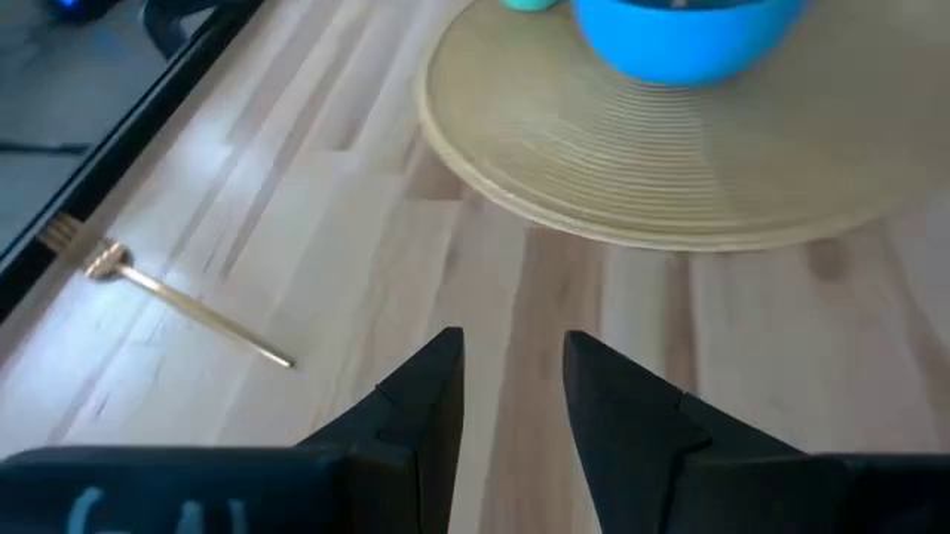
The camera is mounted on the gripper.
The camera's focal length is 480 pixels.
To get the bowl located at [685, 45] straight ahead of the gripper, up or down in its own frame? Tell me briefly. It's up.
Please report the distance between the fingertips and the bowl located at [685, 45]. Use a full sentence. Measured from the fingertips, the bowl located at [685, 45] is 0.254 meters away.
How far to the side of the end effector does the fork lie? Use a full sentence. I need to move sideways to line up with the fork, and the move is 0.257 meters left.
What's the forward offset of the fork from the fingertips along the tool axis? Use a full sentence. Along the gripper's pointing direction, the fork lies ahead of the fingertips by 0.201 meters.
